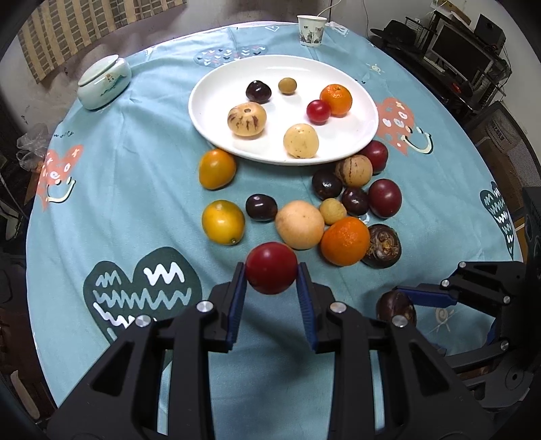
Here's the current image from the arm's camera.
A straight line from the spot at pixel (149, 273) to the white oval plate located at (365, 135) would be 28 centimetres long.
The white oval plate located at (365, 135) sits 22 centimetres from the camera.
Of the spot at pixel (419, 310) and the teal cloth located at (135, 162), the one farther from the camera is the teal cloth located at (135, 162).
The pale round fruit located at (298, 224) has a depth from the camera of 17 centimetres.
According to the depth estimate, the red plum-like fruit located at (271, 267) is 11 centimetres from the camera.
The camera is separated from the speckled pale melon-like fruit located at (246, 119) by 21 centimetres.
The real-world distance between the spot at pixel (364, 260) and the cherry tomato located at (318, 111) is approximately 18 centimetres.
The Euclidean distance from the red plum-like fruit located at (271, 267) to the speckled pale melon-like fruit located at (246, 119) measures 17 centimetres.
